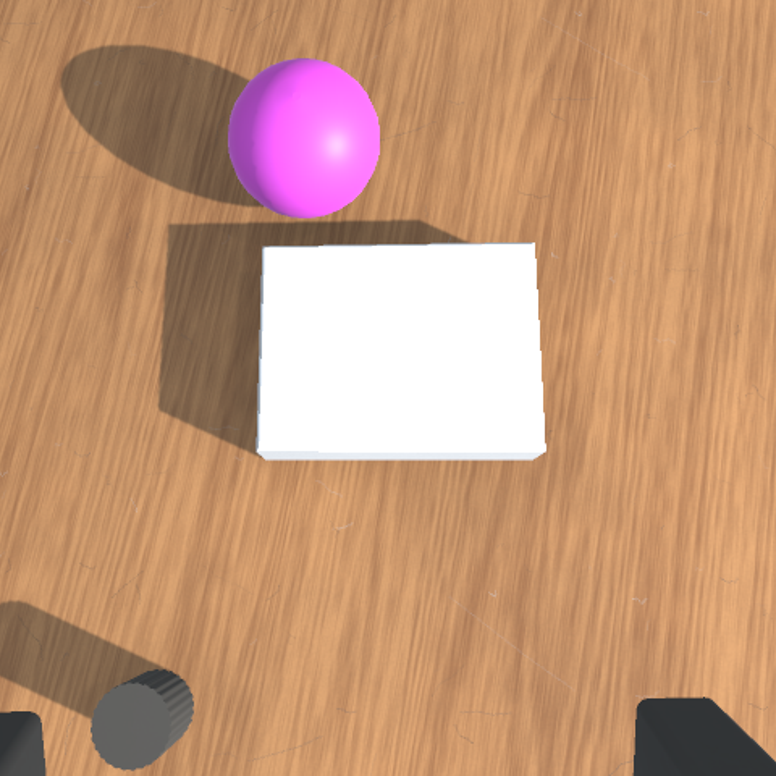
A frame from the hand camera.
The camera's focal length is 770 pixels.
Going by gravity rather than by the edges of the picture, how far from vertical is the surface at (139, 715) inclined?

90 degrees

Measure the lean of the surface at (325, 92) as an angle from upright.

68 degrees

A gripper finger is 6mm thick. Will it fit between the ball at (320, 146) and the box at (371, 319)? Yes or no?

yes

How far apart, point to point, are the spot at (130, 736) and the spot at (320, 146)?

153mm

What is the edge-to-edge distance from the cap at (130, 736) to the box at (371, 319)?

62mm

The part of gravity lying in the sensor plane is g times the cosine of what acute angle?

77 degrees

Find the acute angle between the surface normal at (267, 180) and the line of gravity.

65 degrees

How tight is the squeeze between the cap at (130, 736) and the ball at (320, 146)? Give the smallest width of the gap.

128mm

